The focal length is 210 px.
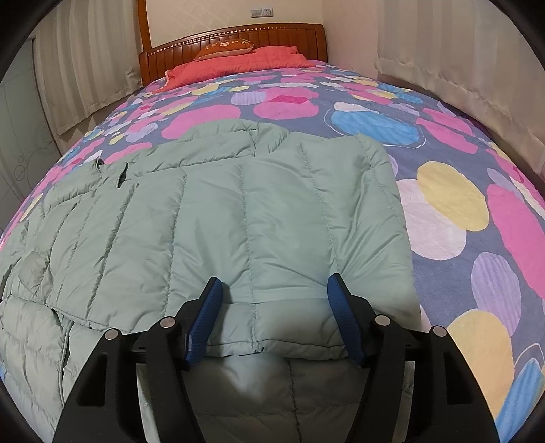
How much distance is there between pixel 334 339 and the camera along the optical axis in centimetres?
8.7

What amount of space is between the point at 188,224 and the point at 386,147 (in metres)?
0.24

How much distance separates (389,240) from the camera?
0.379ft

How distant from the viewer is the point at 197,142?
0.701ft

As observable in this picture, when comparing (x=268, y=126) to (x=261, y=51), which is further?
(x=261, y=51)

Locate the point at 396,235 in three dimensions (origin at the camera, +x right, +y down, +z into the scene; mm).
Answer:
(76, 4, 116)

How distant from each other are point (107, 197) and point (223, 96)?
0.41 m

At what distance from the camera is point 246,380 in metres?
0.08

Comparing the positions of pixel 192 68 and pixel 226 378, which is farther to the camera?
pixel 192 68

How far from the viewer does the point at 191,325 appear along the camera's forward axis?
7.1 cm

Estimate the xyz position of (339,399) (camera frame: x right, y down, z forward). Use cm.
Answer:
(3.0, 8.0, 7.0)

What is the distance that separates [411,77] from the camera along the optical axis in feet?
1.58

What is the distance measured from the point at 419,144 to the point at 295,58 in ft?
3.72

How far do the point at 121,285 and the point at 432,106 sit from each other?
734mm

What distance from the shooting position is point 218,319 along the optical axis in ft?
0.32

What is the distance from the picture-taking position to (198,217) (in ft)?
0.47

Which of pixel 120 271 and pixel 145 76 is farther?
pixel 145 76
